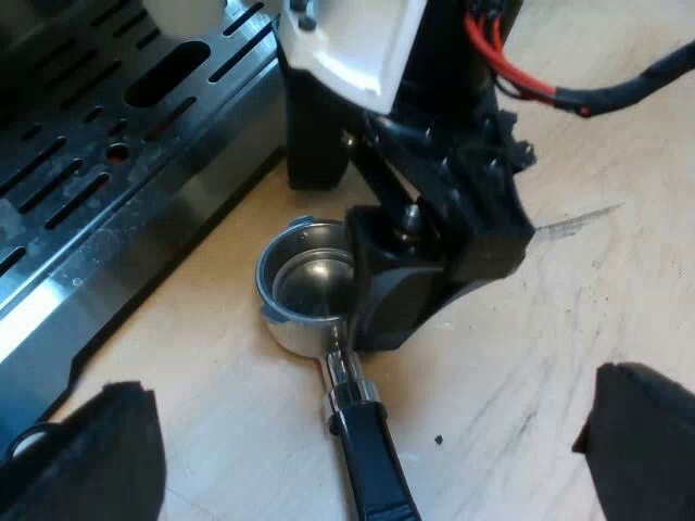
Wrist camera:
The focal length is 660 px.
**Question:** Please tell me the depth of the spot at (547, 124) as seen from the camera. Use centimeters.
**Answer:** It's roughly 40.6 cm from the lens.

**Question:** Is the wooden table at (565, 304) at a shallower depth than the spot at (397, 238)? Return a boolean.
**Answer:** False

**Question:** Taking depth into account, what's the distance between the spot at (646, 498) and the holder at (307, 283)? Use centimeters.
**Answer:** The distance is about 22.9 cm.

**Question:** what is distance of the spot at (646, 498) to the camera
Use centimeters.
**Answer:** The camera is 9.3 cm from the spot at (646, 498).

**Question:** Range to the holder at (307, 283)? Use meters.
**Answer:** That's 0.311 m.

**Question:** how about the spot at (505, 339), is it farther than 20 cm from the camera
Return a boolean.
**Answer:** True

